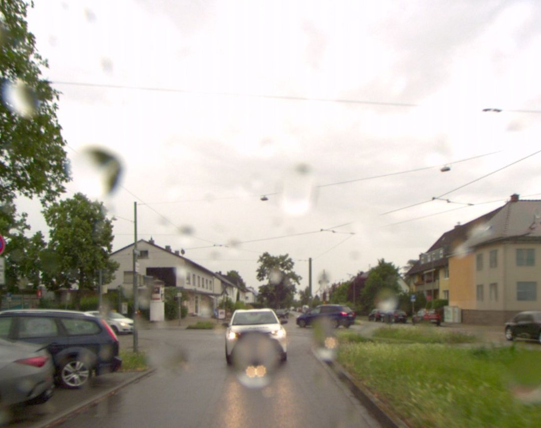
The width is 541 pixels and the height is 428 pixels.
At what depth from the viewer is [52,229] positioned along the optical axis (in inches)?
1785

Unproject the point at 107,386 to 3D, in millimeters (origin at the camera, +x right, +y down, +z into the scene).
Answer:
(-3566, 3730, 9400)

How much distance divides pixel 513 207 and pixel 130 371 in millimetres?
38882

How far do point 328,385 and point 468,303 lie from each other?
37200mm

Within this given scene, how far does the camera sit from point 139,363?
12180 millimetres

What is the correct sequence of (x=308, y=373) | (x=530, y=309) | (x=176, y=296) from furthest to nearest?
(x=176, y=296) > (x=530, y=309) > (x=308, y=373)

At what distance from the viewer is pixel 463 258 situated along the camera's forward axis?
4315 cm

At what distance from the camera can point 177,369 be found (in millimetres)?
12096

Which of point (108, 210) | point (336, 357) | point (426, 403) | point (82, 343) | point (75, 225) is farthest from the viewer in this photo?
point (108, 210)

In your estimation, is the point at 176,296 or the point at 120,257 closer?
the point at 176,296

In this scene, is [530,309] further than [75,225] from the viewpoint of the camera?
No

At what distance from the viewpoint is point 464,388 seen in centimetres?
697

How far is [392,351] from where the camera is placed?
437 inches

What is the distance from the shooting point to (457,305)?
4312cm

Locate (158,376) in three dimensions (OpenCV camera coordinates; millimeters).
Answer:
(-2787, 4020, 10782)

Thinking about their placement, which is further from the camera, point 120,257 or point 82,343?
point 120,257

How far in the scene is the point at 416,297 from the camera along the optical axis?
48.2 meters

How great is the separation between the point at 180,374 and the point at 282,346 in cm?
303

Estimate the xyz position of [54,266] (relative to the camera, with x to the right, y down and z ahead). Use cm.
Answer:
(-1985, 494, 4184)

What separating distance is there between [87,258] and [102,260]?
8.62 ft

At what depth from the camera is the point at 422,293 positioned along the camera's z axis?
2243 inches

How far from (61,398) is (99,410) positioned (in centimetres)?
118

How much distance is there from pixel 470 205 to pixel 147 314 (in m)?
37.8
